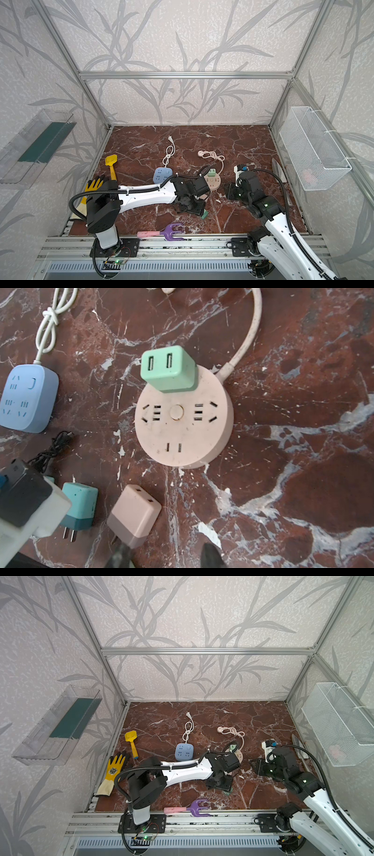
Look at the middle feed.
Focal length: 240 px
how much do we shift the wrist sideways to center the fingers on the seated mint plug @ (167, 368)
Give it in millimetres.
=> right 7 millimeters
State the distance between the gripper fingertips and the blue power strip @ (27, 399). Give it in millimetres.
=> 335 millimeters
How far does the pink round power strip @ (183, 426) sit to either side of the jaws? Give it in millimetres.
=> right 24 millimeters
